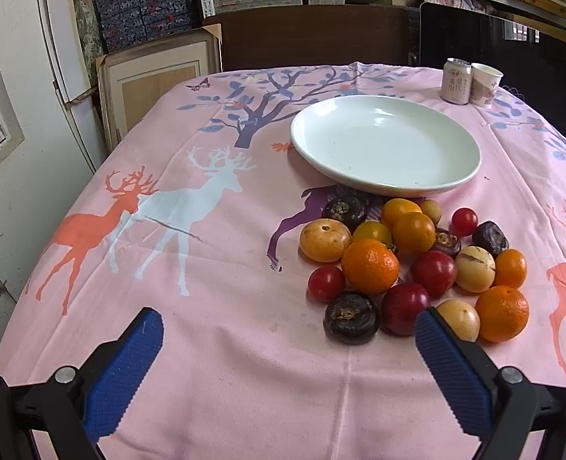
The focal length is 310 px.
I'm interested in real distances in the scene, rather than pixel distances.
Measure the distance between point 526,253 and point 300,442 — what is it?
0.280 m

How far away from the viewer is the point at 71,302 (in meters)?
0.242

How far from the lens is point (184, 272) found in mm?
270

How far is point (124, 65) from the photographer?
115.1 cm

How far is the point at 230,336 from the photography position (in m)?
0.222

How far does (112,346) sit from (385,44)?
140.4 centimetres

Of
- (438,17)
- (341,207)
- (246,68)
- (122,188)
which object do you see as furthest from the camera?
(246,68)

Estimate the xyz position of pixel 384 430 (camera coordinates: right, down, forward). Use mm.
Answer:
(64, 128, 157)

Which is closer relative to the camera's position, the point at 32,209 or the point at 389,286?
the point at 389,286

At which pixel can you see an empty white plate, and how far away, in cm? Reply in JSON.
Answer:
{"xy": [385, 146], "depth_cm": 39.2}

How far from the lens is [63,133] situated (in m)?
1.088

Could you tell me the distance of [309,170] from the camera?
14.65 inches

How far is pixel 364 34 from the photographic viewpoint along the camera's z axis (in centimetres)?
107.7

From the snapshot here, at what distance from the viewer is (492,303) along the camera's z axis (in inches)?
7.20

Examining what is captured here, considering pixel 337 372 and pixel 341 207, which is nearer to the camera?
pixel 337 372

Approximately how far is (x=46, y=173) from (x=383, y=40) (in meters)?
1.569

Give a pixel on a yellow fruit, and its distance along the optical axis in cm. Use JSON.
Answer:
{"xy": [459, 321], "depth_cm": 17.9}

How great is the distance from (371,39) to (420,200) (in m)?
1.133

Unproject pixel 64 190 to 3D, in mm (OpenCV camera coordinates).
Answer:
(-1008, -179, 1137)
